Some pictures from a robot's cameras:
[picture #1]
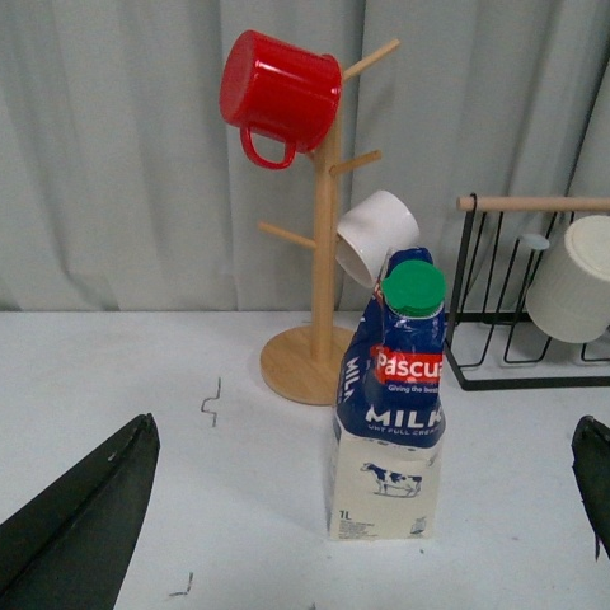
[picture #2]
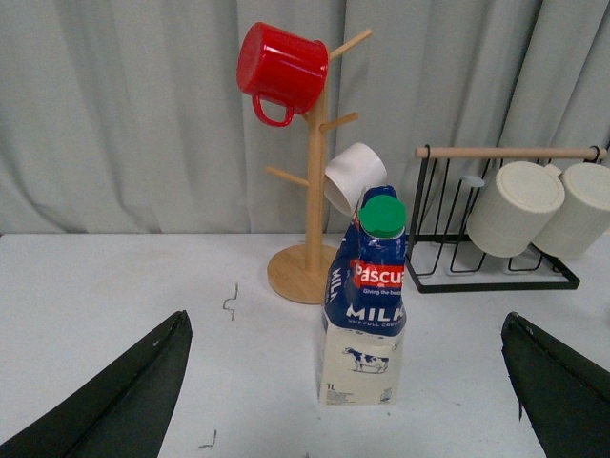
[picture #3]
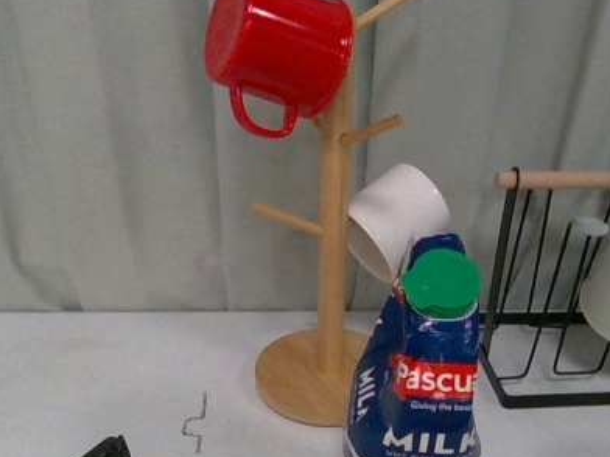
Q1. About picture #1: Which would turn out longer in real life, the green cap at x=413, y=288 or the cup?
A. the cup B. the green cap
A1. A

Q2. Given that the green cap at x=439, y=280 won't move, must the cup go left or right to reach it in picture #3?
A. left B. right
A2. B

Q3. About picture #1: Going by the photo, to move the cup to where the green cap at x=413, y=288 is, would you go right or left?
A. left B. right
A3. B

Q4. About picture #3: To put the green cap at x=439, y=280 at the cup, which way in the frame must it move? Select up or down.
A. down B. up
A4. B

